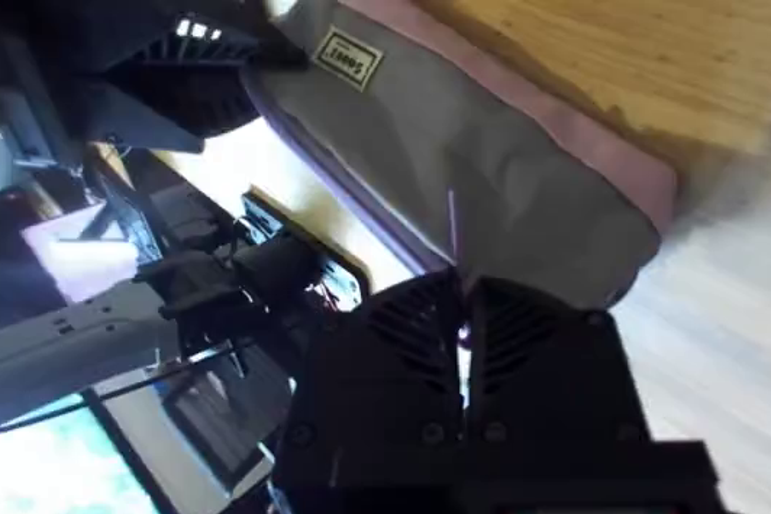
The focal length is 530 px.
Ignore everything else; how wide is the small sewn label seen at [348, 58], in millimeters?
Width-wise, the small sewn label seen at [348, 58] comes in at 19 millimeters.
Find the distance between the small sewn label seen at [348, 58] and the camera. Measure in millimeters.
From the viewpoint of this photo, the small sewn label seen at [348, 58] is 258 millimeters away.
